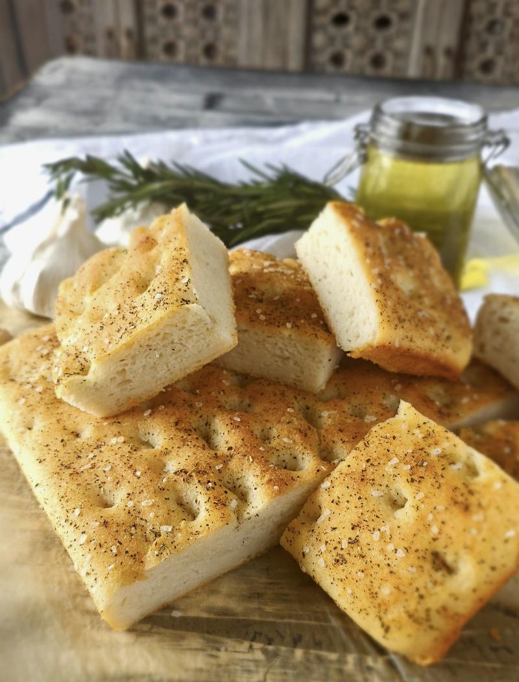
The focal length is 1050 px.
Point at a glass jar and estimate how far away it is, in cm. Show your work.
Location: (425, 168)
Endpoints: (407, 97), (457, 285)
Apparent span = √((457 − 407)² + (285 − 97)²) = 195 px
Actual span ≈ 10.9 cm
Distance from the camera = focal length × actual span ÷ apparent span = 1050 × 10.9 ÷ 195 = 58.7 cm
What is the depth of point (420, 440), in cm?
43.2
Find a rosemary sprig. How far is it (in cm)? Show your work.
Location: (202, 194)
Endpoints: (49, 173), (342, 198)
Apparent span = √((342 − 49)² + (198 − 173)²) = 294 px
Actual span ≈ 17.3 cm
Distance from the camera = focal length × actual span ÷ apparent span = 1050 × 17.3 ÷ 294 = 61.8 cm
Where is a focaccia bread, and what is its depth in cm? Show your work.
Location: (143, 315)
Endpoints: (65, 399), (217, 237)
Apparent span = √((217 − 65)² + (399 − 237)²) = 222 px
Actual span ≈ 9.5 cm
Distance from the camera = focal length × actual span ÷ apparent span = 1050 × 9.5 ÷ 222 = 44.9 cm
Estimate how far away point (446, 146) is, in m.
0.566
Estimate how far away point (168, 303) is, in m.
0.434
